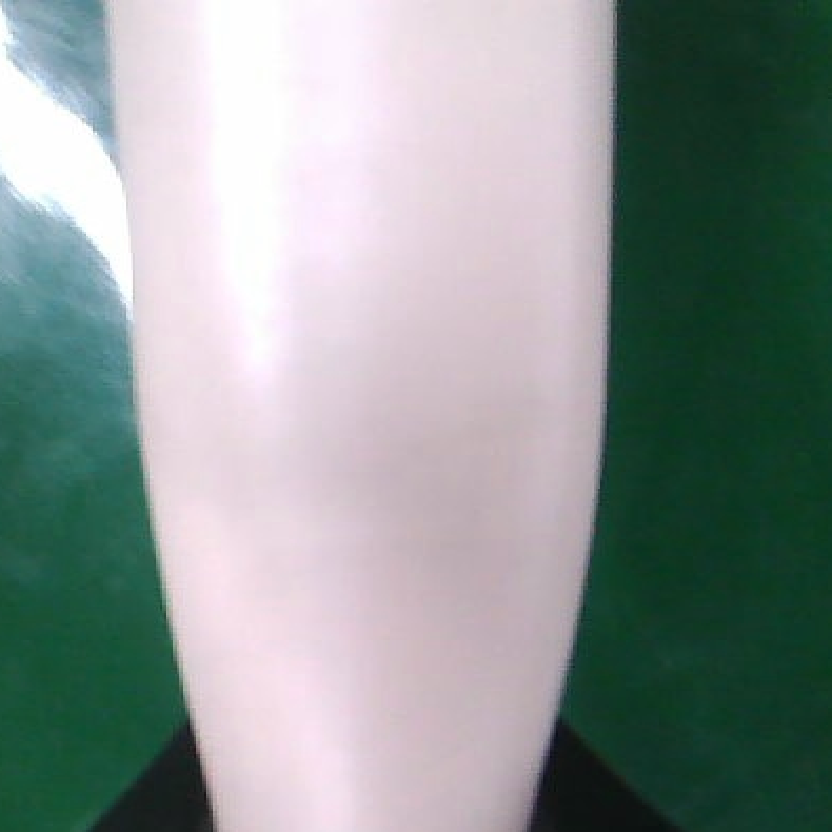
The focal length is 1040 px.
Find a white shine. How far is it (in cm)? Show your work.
Pixel: (30, 127)
Endpoints: (9, 184), (89, 126)
Size in the image = √((89 − 9)² + (184 − 126)²) = 99 px
Real size ≈ 2.4 cm
Depth = focal length × real size / size in the image = 1040 × 2.4 / 99 = 25.2 cm
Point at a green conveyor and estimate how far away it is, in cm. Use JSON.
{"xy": [799, 422], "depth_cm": 23.4}
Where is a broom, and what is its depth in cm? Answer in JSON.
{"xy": [367, 466], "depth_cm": 7.7}
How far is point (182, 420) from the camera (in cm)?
8.1
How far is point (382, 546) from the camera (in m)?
0.078
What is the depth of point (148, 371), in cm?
8.3
